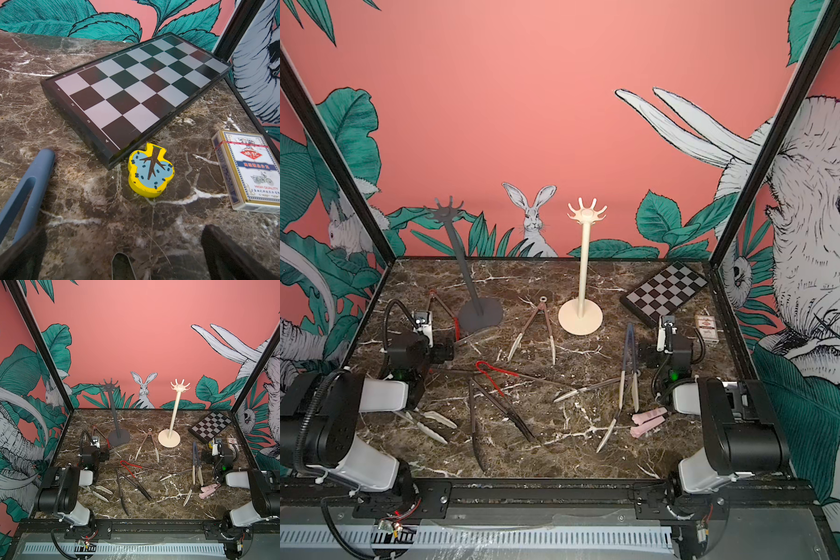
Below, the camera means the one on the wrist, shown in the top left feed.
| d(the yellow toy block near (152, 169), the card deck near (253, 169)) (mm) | 117 |
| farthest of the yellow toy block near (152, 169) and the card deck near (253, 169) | card deck |
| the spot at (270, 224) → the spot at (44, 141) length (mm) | 263 |
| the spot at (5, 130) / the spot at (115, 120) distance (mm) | 136 |
